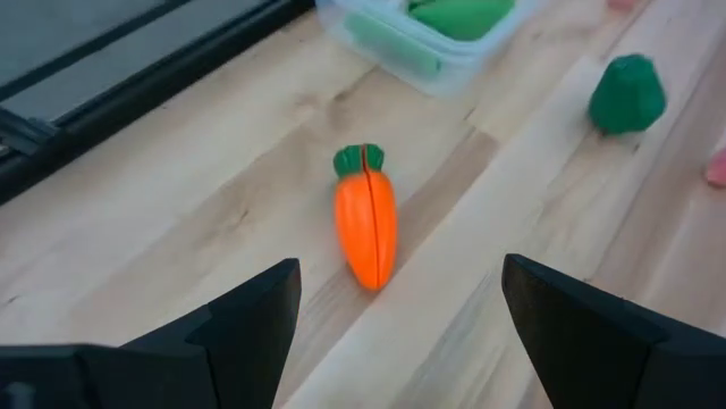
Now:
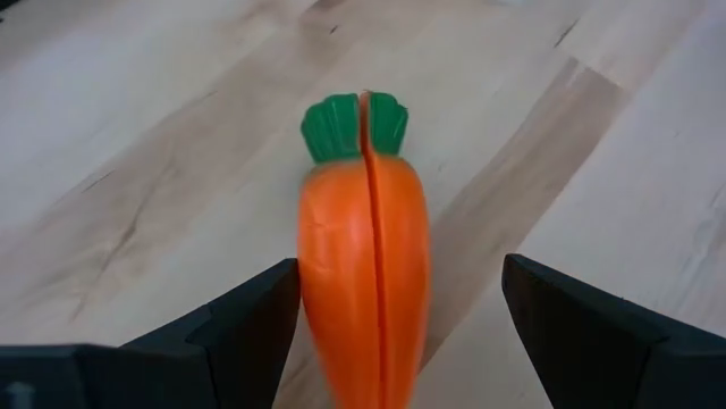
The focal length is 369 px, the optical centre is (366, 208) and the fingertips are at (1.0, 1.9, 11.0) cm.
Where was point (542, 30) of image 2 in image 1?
[457, 111]
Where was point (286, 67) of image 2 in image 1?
[320, 131]
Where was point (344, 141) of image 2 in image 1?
[354, 166]
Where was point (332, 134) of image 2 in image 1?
[349, 163]
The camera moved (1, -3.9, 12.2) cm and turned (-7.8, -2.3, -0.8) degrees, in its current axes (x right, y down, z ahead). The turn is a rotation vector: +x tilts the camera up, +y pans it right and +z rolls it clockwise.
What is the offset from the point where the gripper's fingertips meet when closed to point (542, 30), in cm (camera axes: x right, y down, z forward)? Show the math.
In image 1: (457, 111)
Lens distortion: small
Corrected for the turn = (457, 111) rotated by (7.8, 2.3, 0.8) degrees = (479, 55)
Parallax in x = 479 − 542 = -63 px
Pixels from centre = 479 − 366 = 113 px
Depth = (focal length × move right − pixels from centre × move ahead) / parallax = (369 × 1 − 113 × 12.2) / (-63) = (369 − 1378.6) / (-63) = -1009.6 / (-63) = 16.0 cm
Right of the camera = (x − centre x) × depth / focal length = (542 − 366) × 16.0 / 369 = 7.6 cm
Down from the camera = (y − centre y) × depth / focal length = (30 − 208) × 16.0 / 369 = -7.7 cm
Offset = (right, down, depth) − fingertips = (7.6, -7.7, 16.0) − (1.0, 1.9, 11.0) = (6.6, -9.6, 5.0) cm
If I closed now, would that point be between the fingertips? no
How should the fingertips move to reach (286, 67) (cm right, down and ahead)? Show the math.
In image 1: (320, 131)
Lens distortion: small
Corrected for the turn = (320, 131) rotated by (7.8, 2.3, 0.8) degrees = (335, 77)
Parallax in x = 335 − 286 = 49 px
Pixels from centre = 335 − 366 = -31 px
Depth = (focal length × move right − pixels from centre × move ahead) / parallax = (369 × 1 − (-31) × 12.2) / 49 = (369 − (-378.2)) / 49 = 747.2 / 49 = 15.2 cm
Right of the camera = (x − centre x) × depth / focal length = (286 − 366) × 15.2 / 369 = -3.3 cm
Down from the camera = (y − centre y) × depth / focal length = (67 − 208) × 15.2 / 369 = -5.8 cm
Offset = (right, down, depth) − fingertips = (-3.3, -5.8, 15.2) − (1.0, 1.9, 11.0) = (-4.3, -7.7, 4.2) cm
If I closed now, would that point be between the fingertips? no
